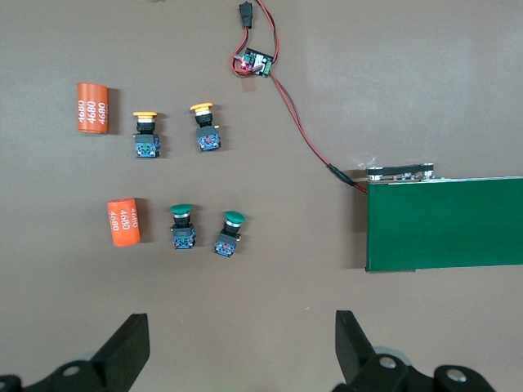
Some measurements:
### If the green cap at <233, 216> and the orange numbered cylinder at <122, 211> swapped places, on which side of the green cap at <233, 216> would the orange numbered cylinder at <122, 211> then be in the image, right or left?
right

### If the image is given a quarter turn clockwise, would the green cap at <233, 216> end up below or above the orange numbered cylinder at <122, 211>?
below

